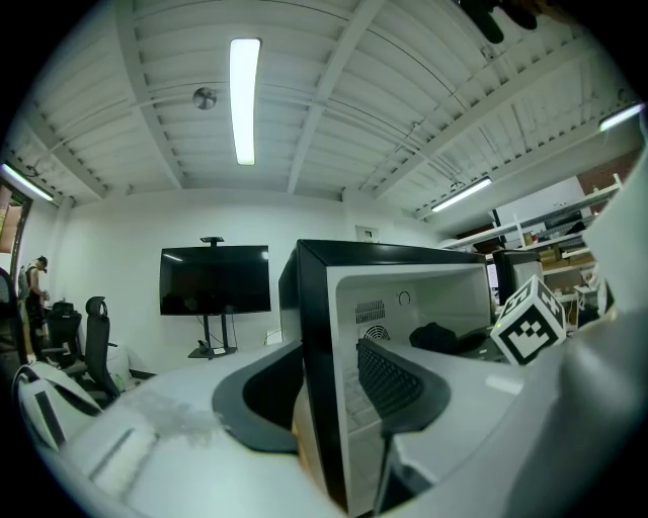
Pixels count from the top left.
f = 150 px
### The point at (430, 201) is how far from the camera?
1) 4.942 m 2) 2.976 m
2

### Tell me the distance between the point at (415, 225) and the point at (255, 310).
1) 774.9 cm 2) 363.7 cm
2

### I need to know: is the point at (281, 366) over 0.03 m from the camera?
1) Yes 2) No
1

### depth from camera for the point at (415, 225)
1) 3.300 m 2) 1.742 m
1

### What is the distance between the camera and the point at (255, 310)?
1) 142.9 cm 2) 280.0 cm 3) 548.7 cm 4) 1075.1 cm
1

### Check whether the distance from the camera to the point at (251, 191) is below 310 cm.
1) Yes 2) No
1

